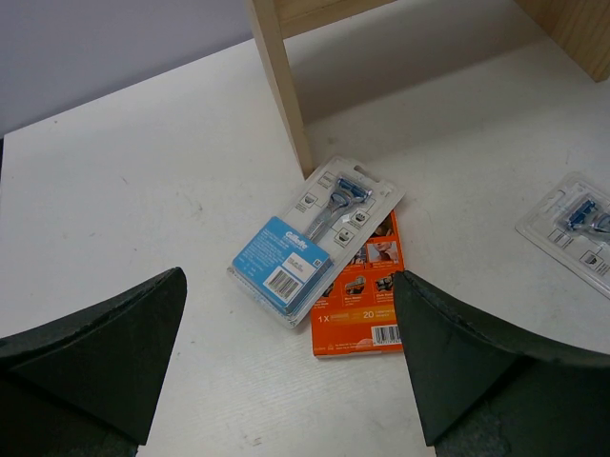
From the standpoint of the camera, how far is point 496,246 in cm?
39.3

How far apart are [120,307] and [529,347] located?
3.83 inches

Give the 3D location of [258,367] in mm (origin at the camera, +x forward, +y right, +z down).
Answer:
(381, -45, 138)

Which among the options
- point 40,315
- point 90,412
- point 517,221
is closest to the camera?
point 90,412

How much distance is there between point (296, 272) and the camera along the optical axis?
0.371 meters

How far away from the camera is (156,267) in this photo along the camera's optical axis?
0.453 m

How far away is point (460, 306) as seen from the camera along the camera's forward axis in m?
0.103

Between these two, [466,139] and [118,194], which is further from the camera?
[118,194]

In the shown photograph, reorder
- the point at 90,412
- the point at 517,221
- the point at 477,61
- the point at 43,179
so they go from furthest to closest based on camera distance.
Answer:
the point at 43,179
the point at 477,61
the point at 517,221
the point at 90,412

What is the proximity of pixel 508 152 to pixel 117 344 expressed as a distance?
465 mm

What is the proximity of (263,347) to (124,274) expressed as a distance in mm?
202

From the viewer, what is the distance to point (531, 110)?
1.503 feet

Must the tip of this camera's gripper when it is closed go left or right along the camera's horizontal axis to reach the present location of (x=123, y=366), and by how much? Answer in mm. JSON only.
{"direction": "left", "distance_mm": 43}

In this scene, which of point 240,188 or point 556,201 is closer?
point 556,201

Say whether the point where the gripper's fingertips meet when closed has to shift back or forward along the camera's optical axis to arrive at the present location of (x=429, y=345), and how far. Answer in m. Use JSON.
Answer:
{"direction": "back", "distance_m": 0.041}

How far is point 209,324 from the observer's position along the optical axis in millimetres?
411

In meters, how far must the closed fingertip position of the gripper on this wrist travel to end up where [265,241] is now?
0.246

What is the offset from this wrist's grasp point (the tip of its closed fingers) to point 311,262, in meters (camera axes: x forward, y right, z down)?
(0.223, 0.013, 0.012)

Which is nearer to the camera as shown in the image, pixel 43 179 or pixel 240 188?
pixel 240 188

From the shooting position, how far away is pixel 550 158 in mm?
426

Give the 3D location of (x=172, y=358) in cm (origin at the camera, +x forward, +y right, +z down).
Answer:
(40.1, -14.1, 13.5)

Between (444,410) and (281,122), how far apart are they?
1.549 feet

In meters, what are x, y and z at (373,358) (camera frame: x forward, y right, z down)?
(0.367, 0.069, 0.123)

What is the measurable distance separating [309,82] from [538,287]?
1.292ft

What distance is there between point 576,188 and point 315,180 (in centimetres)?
28.6

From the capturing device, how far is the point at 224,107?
0.550 m

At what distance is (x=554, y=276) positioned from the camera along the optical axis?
37.0 centimetres
